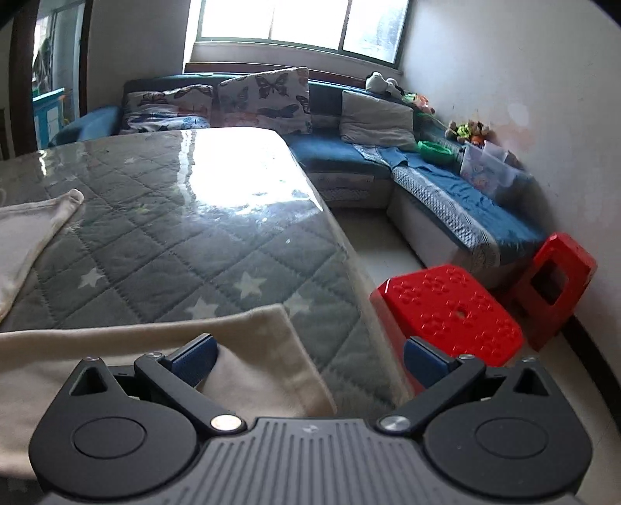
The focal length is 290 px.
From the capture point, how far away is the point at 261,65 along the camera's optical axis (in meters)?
1.903

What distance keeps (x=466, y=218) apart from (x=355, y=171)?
67.6cm

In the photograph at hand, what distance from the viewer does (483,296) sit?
1.839 ft

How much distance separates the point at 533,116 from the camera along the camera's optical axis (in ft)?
3.937

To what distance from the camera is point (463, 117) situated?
1.812 m

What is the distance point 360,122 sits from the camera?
1.883 meters

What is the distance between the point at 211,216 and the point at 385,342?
0.190m

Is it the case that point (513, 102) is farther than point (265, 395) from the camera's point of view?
Yes

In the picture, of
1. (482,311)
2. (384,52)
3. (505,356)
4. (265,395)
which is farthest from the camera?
(384,52)

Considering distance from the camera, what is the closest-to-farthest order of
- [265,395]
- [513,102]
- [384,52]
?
[265,395] → [513,102] → [384,52]

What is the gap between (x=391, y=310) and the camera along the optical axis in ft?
1.692

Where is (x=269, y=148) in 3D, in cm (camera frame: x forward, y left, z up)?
(43.5, 6.7, 19.3)

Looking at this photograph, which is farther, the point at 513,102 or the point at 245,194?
the point at 513,102

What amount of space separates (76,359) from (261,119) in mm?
1877

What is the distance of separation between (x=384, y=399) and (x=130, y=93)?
2.141 m

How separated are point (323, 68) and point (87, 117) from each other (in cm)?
211.0

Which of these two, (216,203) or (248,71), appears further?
(248,71)

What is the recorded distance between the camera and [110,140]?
42.1cm

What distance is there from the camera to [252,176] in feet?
1.114

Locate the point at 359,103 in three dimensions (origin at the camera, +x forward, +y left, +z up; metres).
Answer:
(1.839, -0.354, 1.208)

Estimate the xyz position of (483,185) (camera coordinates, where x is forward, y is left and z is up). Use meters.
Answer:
(1.477, -1.053, 0.508)

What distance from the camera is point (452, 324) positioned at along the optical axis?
1.582 feet

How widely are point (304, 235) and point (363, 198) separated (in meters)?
1.476
